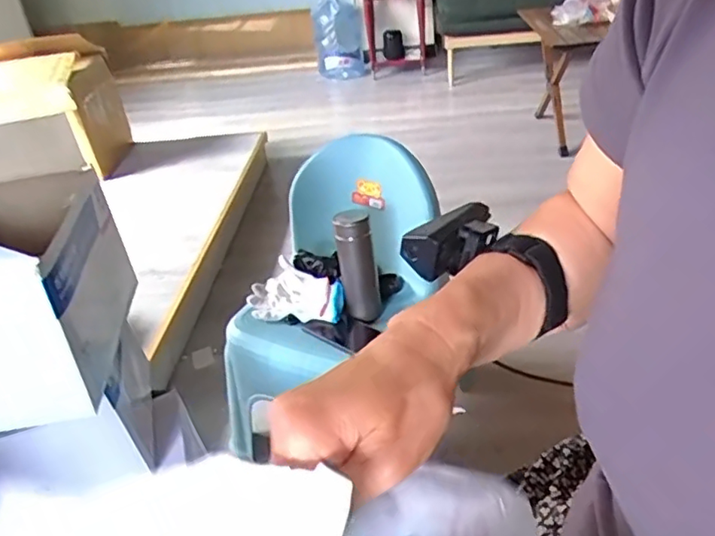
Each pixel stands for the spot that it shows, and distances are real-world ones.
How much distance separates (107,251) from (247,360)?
1.144ft

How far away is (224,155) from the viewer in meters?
1.950

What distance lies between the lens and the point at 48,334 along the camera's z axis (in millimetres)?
537

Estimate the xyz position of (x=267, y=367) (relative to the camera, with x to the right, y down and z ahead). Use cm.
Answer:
(-15.2, 16.8, 100.7)

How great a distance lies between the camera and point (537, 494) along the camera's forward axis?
45.7cm

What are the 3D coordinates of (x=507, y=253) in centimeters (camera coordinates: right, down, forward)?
(9.2, -0.9, 36.5)

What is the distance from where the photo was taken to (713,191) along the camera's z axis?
208 mm

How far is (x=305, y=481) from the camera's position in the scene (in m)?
0.252

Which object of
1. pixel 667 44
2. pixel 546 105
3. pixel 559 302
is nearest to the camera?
pixel 667 44

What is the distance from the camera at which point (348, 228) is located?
37.27 inches

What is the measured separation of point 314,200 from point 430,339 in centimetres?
82.6

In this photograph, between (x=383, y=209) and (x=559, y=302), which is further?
(x=383, y=209)

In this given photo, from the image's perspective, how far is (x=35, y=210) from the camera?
750mm

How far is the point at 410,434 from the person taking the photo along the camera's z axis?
10.60 inches

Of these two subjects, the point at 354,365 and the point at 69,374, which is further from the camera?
the point at 69,374

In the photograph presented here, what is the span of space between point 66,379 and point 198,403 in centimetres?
82.9

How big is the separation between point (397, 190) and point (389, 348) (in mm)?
799

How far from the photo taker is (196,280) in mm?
1509

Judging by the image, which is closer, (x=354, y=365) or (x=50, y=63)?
(x=354, y=365)

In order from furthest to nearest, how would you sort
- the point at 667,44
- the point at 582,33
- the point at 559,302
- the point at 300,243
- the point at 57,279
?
the point at 582,33, the point at 300,243, the point at 57,279, the point at 559,302, the point at 667,44

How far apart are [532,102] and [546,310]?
7.793 feet

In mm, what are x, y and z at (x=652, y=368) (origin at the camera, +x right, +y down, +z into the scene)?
(112, 38, 227)

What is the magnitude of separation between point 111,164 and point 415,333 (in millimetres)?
2089
